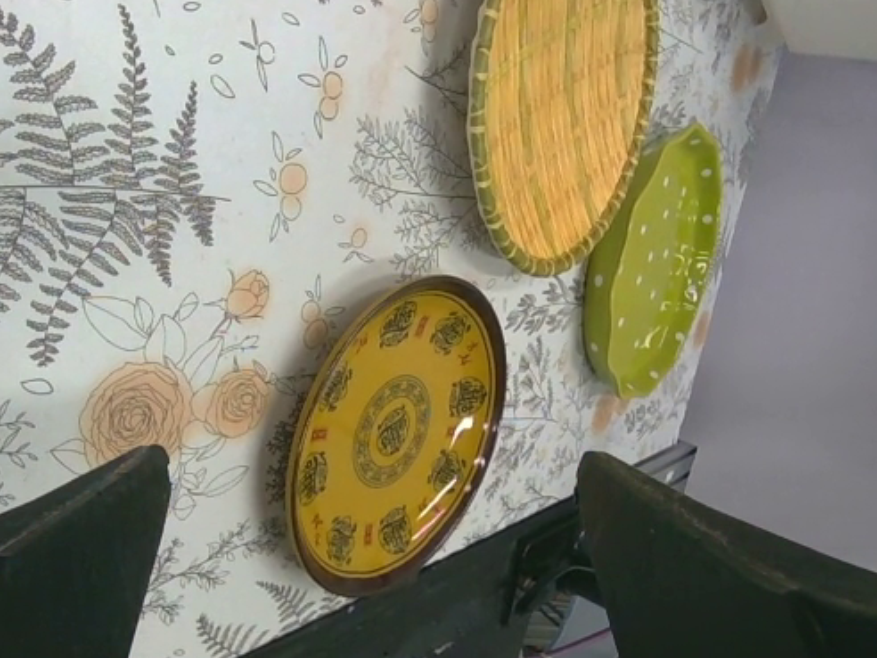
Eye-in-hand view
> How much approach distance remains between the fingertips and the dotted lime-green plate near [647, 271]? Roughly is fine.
0.31 m
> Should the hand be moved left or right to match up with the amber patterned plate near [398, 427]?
right
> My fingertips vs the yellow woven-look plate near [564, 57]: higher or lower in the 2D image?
lower
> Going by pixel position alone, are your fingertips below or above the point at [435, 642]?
above
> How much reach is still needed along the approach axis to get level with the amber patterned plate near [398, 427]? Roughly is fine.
0.11 m
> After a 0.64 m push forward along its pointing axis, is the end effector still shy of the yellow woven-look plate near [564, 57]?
nope
